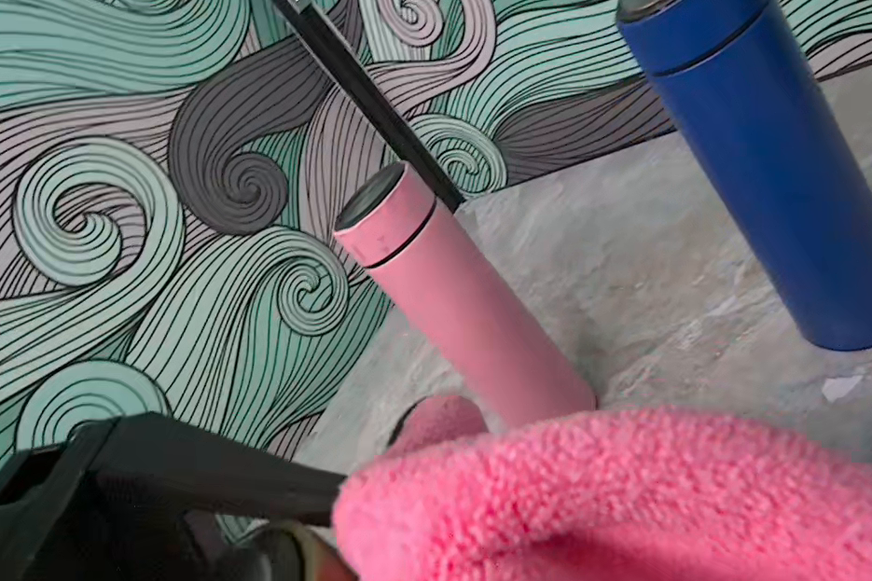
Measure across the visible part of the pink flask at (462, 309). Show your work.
Physical size ≈ 6.0 cm
Opposite edges: (429, 339), (500, 277)
Size in the image = √((500 − 429)² + (339 − 277)²) = 94 px
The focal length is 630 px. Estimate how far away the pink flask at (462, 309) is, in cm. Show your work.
Distance = focal length × physical size ÷ size in the image = 630 × 6.0 ÷ 94 = 40.2 cm
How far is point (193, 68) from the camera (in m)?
0.792
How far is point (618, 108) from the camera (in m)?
0.748
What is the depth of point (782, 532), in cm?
7.5
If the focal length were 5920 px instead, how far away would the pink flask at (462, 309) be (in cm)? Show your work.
Distance = focal length × physical size ÷ size in the image = 5920 × 6.0 ÷ 94 = 377.9 cm
